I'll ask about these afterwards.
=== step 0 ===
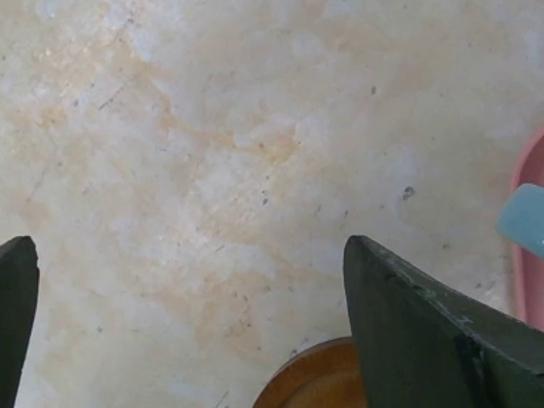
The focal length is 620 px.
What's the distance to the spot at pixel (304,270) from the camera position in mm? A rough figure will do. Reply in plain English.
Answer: Its depth is about 267 mm.
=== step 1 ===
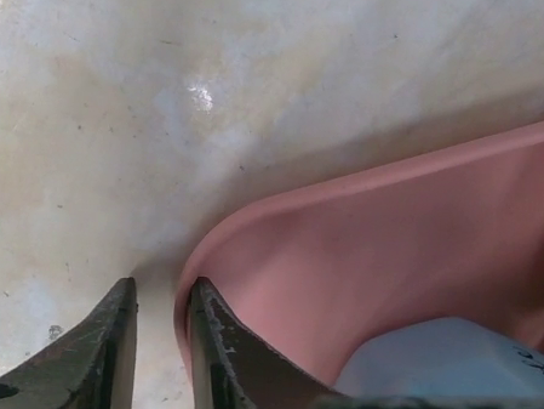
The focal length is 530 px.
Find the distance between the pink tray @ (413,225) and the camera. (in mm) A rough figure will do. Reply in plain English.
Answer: I'd say 159 mm.
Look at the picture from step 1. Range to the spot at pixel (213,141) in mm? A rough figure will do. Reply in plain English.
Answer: The depth is 136 mm.
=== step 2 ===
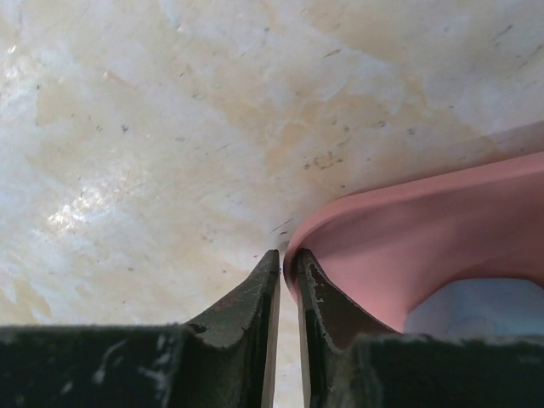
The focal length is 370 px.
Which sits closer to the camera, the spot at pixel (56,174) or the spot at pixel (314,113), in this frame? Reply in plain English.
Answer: The closer one is the spot at pixel (314,113).
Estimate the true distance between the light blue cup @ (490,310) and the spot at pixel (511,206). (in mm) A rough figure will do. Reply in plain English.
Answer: The distance is about 41 mm.
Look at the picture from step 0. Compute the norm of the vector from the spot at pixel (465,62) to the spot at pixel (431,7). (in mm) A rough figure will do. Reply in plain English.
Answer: About 26 mm, straight-line.
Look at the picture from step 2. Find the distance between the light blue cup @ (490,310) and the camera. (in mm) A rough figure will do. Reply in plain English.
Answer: Roughly 134 mm.
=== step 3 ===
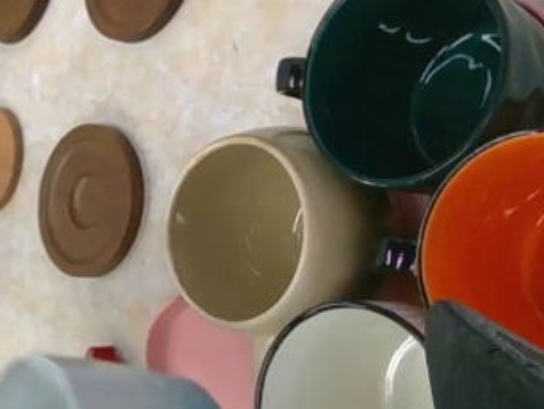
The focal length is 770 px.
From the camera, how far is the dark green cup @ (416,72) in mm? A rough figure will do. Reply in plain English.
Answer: It's roughly 370 mm from the lens.
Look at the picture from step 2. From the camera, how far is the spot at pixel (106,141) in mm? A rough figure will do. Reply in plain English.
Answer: 130 mm, roughly.
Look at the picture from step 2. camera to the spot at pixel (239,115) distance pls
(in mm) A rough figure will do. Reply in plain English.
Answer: It's about 119 mm away.
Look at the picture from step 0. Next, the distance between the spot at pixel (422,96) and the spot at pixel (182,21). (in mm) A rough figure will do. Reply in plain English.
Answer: Roughly 110 mm in a straight line.
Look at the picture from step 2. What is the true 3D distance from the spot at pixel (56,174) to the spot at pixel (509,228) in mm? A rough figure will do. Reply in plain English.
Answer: It's about 171 mm.
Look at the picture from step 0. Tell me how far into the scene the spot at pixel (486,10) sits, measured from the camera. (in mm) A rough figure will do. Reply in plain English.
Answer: Looks like 248 mm.
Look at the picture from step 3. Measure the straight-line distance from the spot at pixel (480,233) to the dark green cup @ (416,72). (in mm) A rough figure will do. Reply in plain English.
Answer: About 104 mm.
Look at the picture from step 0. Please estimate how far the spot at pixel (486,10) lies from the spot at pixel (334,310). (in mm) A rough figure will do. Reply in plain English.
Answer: Estimated: 136 mm.
